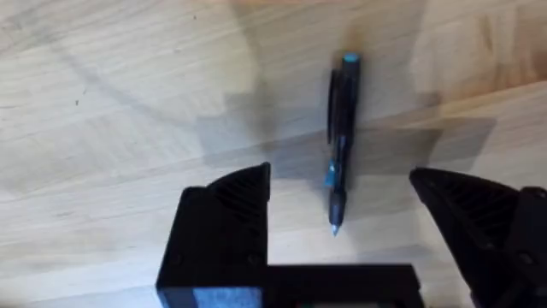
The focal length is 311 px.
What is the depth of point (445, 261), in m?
0.276
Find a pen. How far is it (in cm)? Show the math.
Pixel: (341, 141)
Edges: (327, 142), (352, 144)
Span in pixels = sqrt((352 - 327)^2 + (144 - 142)^2) = 25 px
True span: about 1.6 cm
Distance from the camera = focal length * true span / span in pixels = 311 * 1.6 / 25 = 19.9 cm
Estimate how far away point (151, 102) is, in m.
0.191
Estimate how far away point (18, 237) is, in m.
0.267
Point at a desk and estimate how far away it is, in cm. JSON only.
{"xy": [104, 102], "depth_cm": 19.2}
